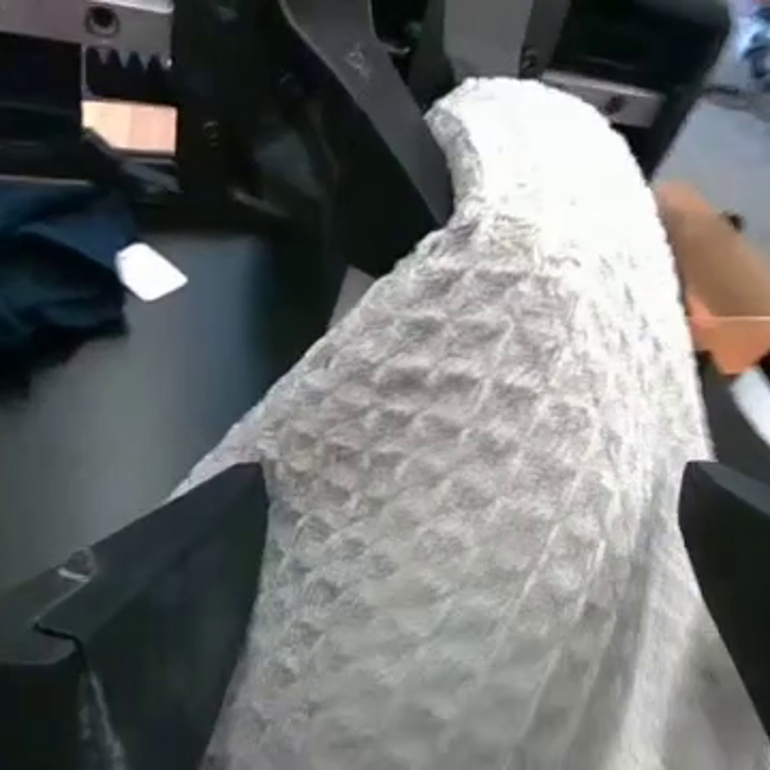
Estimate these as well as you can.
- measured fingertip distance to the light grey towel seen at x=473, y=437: 2.0 cm
